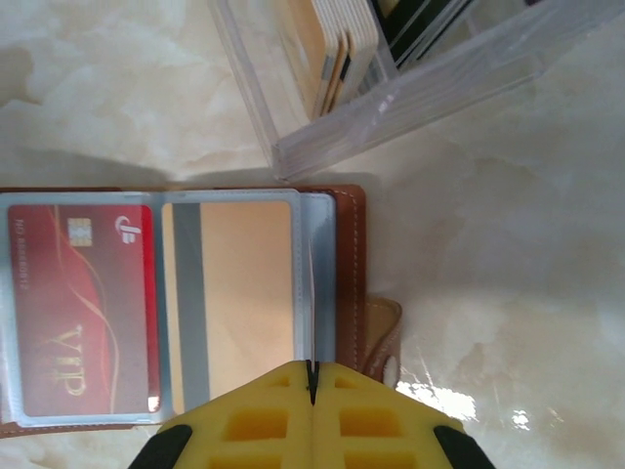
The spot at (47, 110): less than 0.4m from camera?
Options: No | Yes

Yes

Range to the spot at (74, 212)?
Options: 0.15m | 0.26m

0.15m

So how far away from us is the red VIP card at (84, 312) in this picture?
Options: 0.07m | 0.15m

0.15m

